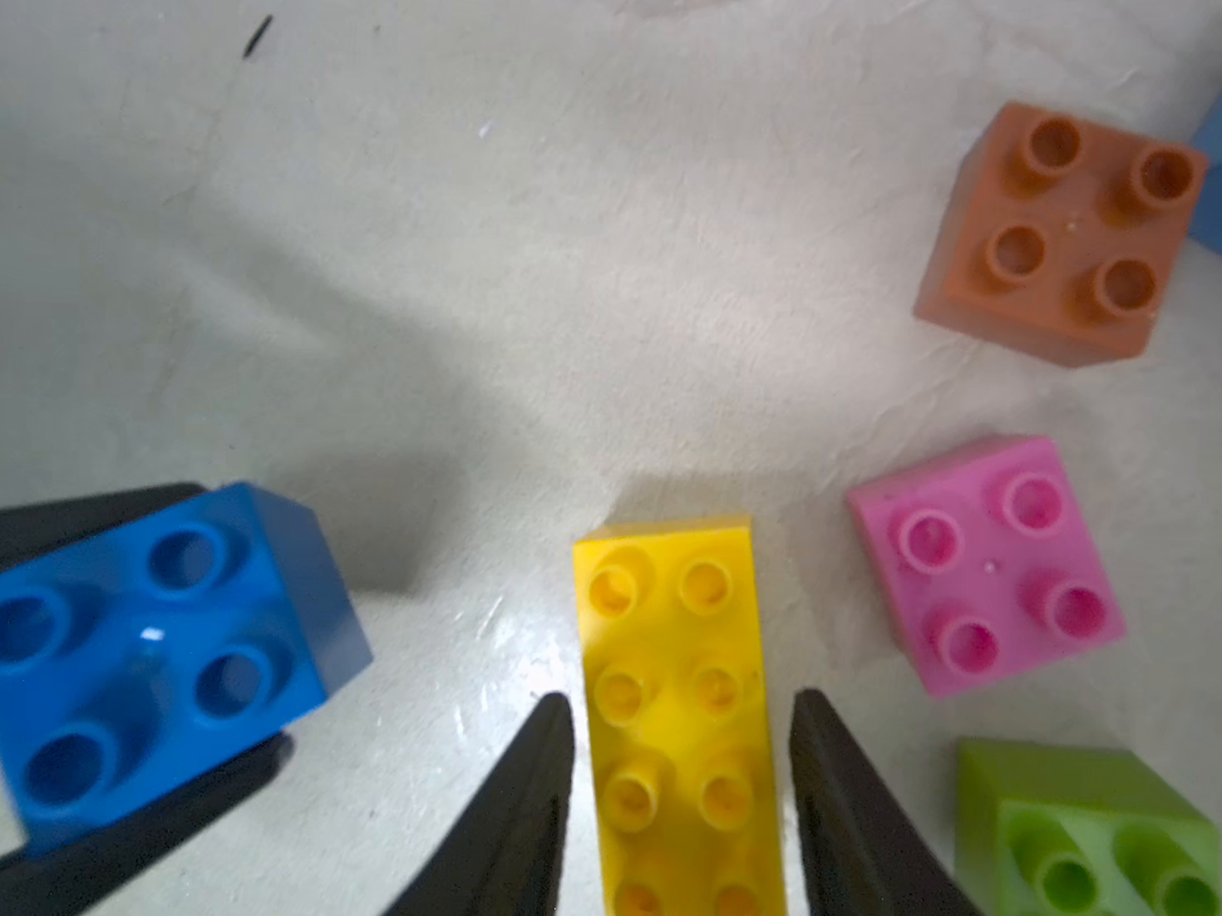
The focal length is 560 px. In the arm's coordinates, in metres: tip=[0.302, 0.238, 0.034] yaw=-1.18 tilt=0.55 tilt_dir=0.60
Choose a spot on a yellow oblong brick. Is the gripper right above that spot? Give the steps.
Yellow oblong brick: at (676, 611)
Where the gripper would land: (685, 732)
Gap right in the picture ≈ -0.001 m
Gap up in the picture ≈ 0.019 m
Picture right, in the arm's axes = (cos(yaw), sin(yaw)) = (cos(-1.18), sin(-1.18)) = (0.381, -0.925)
Picture up, in the arm's axes = (-sin(yaw), cos(yaw)) = (0.925, 0.381)
Move = gap right × picture right + gap up × picture up = -0.001 × (0.381, -0.925) + 0.019 × (0.925, 0.381) = (0.017, 0.008) m
New position = tip + move = (0.302, 0.238) + (0.017, 0.008) = (0.319, 0.246) m
Distance to move = √(0.017² + 0.008²) = 0.019 m
Lined up (within 0.02 m)? 0.019 < 0.02, so yes
